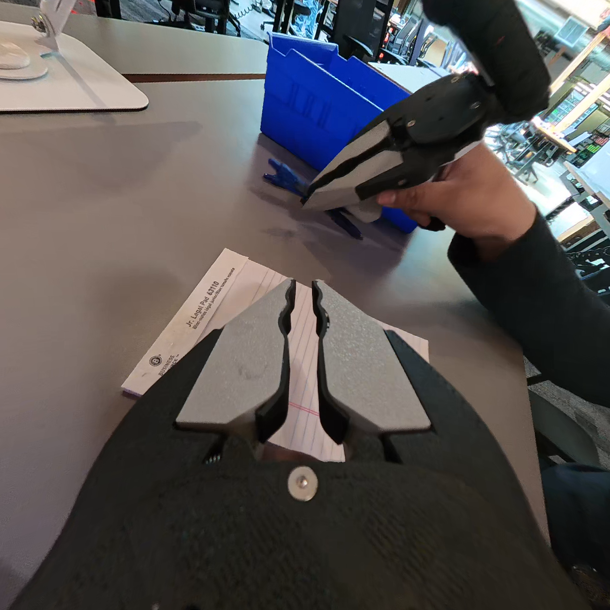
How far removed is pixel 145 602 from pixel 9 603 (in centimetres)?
11.7

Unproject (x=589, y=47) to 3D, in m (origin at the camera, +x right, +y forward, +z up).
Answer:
(4.978, 4.478, 4.511)

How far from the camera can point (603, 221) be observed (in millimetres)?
1909

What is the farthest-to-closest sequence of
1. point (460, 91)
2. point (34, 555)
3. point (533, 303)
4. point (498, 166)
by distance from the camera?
point (533, 303) → point (498, 166) → point (460, 91) → point (34, 555)

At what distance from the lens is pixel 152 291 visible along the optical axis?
17.6 centimetres

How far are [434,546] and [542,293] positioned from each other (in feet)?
1.04

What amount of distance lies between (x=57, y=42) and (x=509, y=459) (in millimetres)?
636

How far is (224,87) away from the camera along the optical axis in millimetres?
416

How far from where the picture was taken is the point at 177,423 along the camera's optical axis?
6.4 cm

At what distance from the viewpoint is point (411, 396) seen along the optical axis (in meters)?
0.07

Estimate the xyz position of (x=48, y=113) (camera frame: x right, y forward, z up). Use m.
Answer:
(-0.236, 0.235, 0.176)

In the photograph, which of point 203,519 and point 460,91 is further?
point 460,91

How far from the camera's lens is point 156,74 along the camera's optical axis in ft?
1.16

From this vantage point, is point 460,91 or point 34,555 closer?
point 34,555

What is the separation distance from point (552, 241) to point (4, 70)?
531 mm

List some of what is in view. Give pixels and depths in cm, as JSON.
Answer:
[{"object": "white lined notepad", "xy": [214, 307], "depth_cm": 18.7}, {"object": "blue plastic bin", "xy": [313, 109], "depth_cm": 31.9}, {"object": "white base plate", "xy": [66, 82], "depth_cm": 26.4}]

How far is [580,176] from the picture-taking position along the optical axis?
2396mm

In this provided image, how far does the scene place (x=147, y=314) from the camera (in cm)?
16.7
